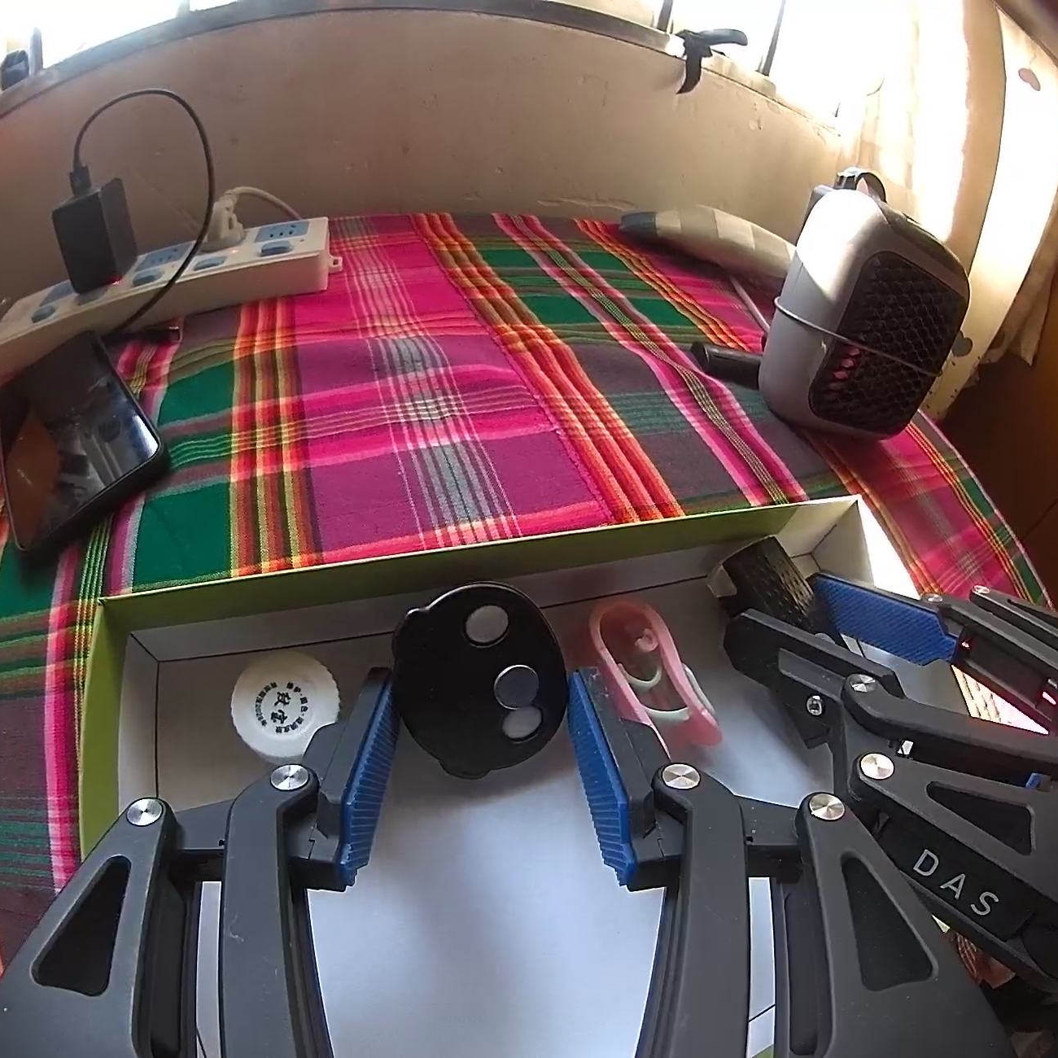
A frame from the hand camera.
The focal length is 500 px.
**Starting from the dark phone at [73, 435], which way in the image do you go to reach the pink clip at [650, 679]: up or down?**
Down

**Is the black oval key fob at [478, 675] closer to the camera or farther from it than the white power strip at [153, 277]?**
Closer

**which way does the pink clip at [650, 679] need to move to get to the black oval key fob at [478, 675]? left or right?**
Left

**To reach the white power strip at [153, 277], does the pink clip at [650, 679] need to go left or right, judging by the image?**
Left

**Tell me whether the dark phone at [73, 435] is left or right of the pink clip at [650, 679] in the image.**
Left

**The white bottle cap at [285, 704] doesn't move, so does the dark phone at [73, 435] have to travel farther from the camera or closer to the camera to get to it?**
Closer

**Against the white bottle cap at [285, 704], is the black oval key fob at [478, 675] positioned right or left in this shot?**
Right

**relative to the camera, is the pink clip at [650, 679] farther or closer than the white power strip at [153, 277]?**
Closer

